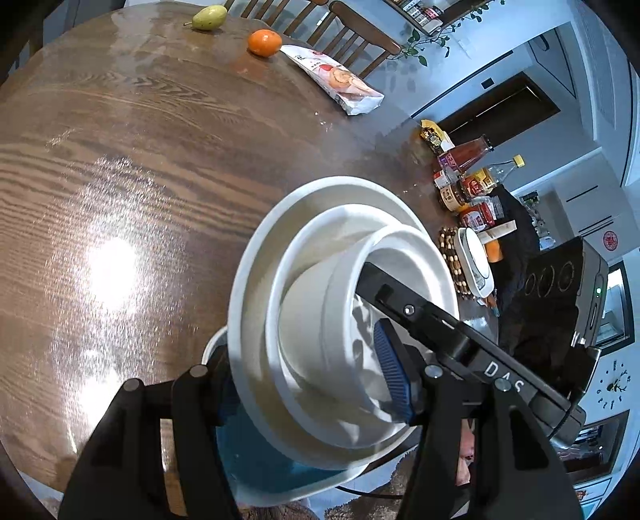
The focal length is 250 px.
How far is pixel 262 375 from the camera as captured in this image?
0.08 meters

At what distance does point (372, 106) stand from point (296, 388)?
48.1 centimetres

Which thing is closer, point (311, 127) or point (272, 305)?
point (272, 305)

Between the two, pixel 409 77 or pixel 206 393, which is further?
pixel 409 77

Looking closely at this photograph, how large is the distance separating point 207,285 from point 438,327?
15.7cm

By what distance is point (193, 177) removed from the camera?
0.19 meters

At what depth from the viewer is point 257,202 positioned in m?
0.22

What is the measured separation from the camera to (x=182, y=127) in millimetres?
193

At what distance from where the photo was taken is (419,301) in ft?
0.35

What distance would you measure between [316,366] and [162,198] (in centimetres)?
17.5

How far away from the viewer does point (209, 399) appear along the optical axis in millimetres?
65

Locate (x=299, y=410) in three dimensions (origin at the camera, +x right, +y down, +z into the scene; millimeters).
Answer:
(-8, 53, 75)

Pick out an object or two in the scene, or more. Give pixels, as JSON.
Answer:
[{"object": "teal plate", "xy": [255, 452]}]

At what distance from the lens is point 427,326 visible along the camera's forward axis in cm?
9.9

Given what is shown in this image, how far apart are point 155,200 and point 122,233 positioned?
0.04 m

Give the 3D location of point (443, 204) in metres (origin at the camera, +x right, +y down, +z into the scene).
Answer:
(0.283, -0.131, 0.508)

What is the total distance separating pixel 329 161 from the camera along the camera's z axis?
1.020 ft

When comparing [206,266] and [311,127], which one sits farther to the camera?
[311,127]
